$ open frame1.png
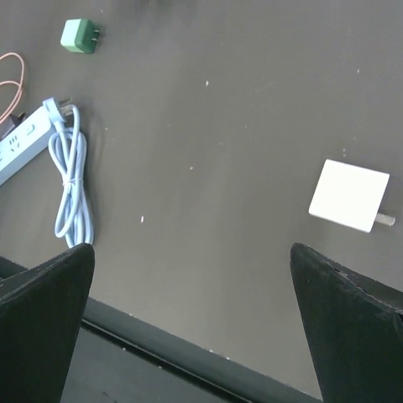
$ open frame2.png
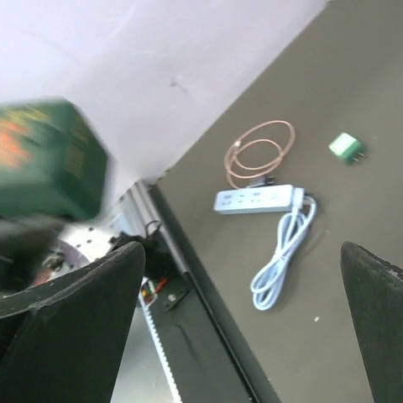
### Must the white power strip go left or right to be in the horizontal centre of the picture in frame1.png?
right

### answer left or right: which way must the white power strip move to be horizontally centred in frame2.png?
left

